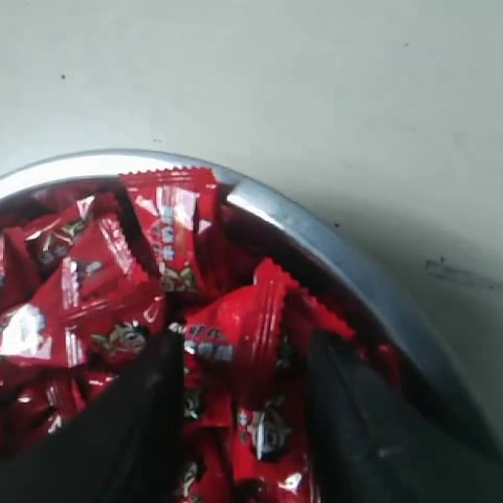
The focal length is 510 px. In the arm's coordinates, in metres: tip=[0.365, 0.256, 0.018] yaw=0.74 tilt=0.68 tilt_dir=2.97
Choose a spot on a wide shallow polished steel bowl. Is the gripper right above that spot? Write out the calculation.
Wide shallow polished steel bowl: at (263, 219)
Going straight down, the gripper lands at: (249, 366)
Error right in the image ≈ 0.004 m
Error up in the image ≈ 0.034 m
Image right, in the arm's axes = (cos(yaw), sin(yaw)) = (cos(0.74), sin(0.74)) = (0.738, 0.674)
Image up, in the arm's axes = (-sin(yaw), cos(yaw)) = (-0.674, 0.738)
Move = error right * image right + error up * image up = 0.004 * (0.738, 0.674) + 0.034 * (-0.674, 0.738) = (-0.020, 0.028) m
Goal = tip + move = (0.365, 0.256) + (-0.020, 0.028) = (0.345, 0.284) m
Length of the move = sqrt((-0.020)^2 + 0.028^2) = 0.034 m
Lined up (within 0.02 m)? 0.034 >= 0.02, so no
